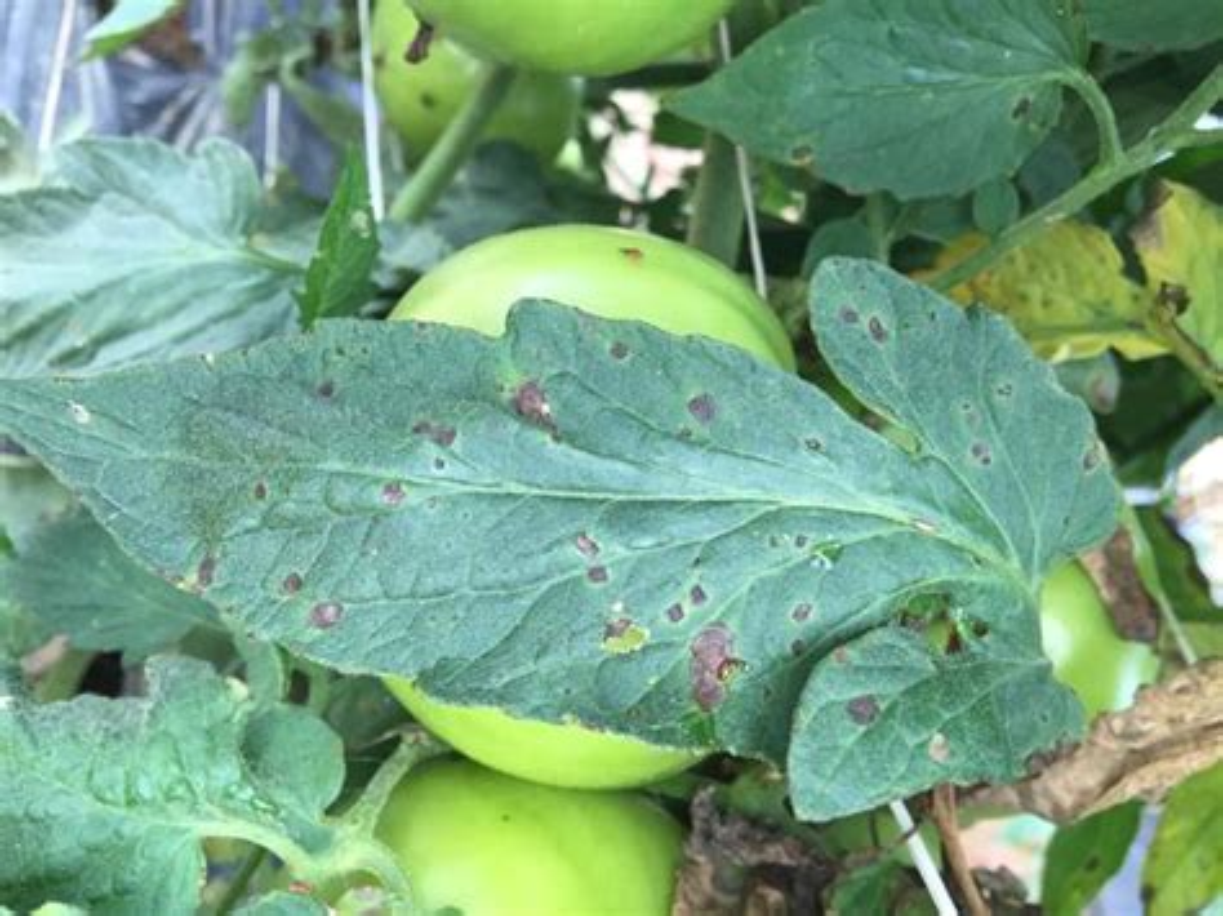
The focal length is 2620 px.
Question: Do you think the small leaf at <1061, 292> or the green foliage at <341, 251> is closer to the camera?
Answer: the green foliage

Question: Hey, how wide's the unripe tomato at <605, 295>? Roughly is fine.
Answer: about 3 inches

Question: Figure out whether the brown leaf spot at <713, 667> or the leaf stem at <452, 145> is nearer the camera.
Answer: the brown leaf spot

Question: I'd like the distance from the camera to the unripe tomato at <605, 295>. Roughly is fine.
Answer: about 14 inches

